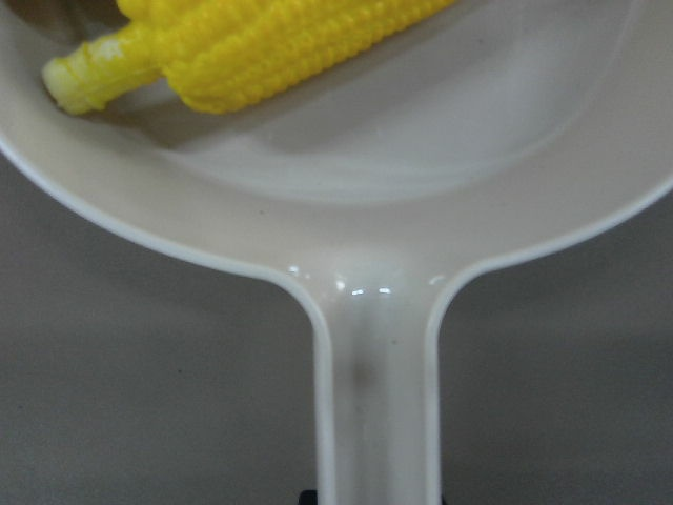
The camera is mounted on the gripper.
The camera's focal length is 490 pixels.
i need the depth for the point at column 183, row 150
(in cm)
17 centimetres
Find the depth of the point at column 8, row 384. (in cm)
18 centimetres
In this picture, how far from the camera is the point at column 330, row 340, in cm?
13 centimetres
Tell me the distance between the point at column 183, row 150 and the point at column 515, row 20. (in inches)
5 inches
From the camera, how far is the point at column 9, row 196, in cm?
17 centimetres
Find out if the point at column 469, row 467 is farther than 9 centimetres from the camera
yes
